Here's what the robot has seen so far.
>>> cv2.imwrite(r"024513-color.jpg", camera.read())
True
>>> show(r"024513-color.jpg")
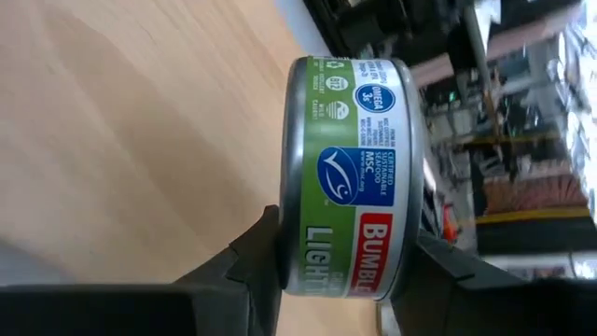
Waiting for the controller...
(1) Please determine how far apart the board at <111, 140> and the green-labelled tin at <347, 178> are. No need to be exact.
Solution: Roughly 0.09 metres
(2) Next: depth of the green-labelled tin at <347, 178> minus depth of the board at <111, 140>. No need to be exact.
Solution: Roughly -0.04 metres
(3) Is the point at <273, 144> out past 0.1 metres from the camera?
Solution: Yes
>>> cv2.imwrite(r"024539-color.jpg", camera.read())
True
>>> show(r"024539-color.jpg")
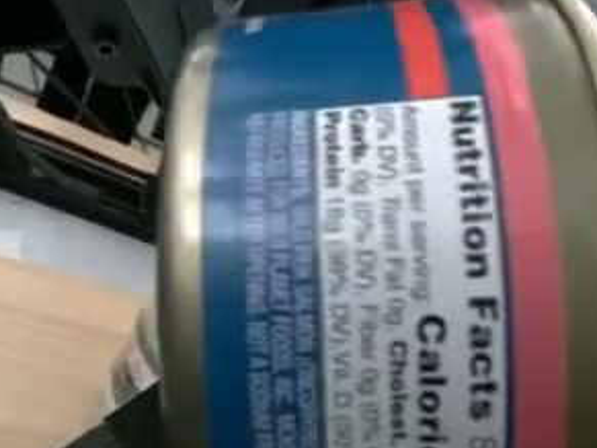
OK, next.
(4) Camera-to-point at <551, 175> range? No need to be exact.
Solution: Roughly 0.07 metres
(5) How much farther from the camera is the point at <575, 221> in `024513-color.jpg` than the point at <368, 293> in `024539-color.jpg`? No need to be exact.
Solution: 4.14 metres
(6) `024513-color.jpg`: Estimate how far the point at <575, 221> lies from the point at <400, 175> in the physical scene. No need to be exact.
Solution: Roughly 5.68 metres
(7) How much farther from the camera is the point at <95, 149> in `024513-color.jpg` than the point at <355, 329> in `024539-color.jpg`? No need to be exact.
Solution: 0.04 metres
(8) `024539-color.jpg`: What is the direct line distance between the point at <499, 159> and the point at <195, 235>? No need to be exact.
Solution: Roughly 0.03 metres
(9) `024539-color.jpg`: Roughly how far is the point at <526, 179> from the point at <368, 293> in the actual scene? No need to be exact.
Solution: Roughly 0.02 metres
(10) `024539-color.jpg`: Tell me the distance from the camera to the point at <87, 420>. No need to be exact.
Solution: Roughly 0.33 metres
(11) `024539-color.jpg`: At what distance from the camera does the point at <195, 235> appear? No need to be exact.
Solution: Roughly 0.07 metres
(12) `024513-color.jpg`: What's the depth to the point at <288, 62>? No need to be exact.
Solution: Roughly 0.22 metres
